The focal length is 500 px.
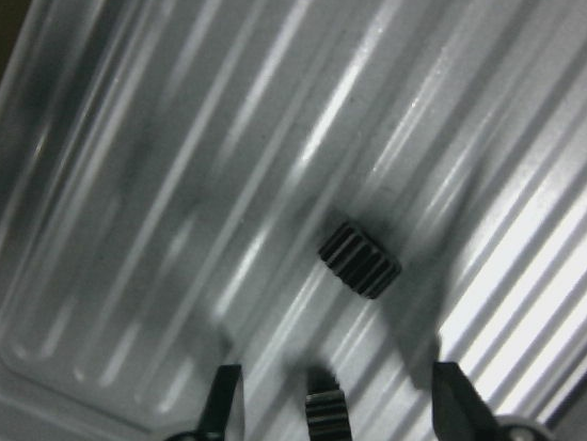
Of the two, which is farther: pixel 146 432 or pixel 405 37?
pixel 146 432

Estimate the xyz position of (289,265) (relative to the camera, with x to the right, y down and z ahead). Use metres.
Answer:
(-0.001, 0.013, 0.149)

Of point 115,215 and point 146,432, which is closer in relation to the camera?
point 115,215

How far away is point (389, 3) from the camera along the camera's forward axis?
12.8cm

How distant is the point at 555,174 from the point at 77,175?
5.35 inches

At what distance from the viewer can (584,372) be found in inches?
6.27

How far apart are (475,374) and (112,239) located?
0.395 feet

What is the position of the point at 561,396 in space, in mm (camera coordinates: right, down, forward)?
(88, 58, 162)

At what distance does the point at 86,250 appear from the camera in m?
0.147

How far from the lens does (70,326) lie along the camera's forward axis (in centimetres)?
15.5

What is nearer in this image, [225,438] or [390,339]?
[225,438]

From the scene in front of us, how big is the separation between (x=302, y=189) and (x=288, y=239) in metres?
0.016

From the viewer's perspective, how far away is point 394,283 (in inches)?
5.92

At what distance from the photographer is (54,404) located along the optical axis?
16.2 cm

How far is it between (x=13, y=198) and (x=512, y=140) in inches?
5.60

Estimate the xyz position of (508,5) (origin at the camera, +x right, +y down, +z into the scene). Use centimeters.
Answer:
(5.6, -5.6, 12.8)

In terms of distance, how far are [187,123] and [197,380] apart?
8.2 centimetres

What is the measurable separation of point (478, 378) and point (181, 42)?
0.444ft

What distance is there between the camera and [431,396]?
6.38 inches

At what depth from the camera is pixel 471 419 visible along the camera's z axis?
11.9cm

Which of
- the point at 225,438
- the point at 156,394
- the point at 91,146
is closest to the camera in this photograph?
the point at 225,438

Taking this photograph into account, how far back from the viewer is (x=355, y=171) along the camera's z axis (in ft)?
0.461

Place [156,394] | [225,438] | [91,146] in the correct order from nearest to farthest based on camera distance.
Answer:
[225,438], [91,146], [156,394]
